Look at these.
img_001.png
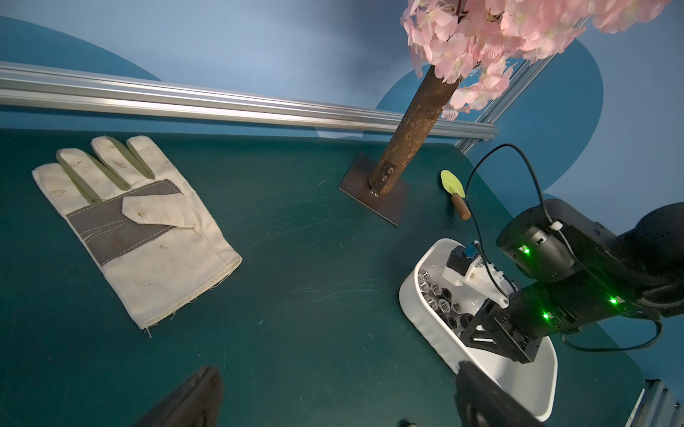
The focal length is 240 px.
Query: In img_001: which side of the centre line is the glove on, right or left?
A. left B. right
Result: A. left
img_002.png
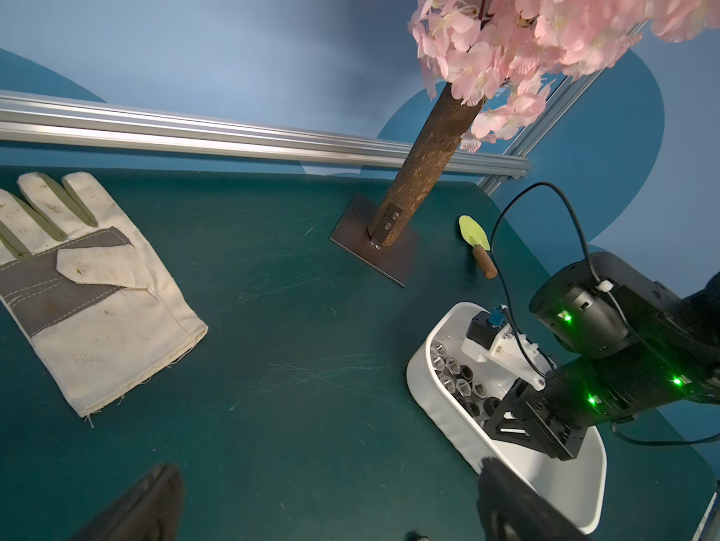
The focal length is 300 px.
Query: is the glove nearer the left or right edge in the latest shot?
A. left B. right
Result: A. left
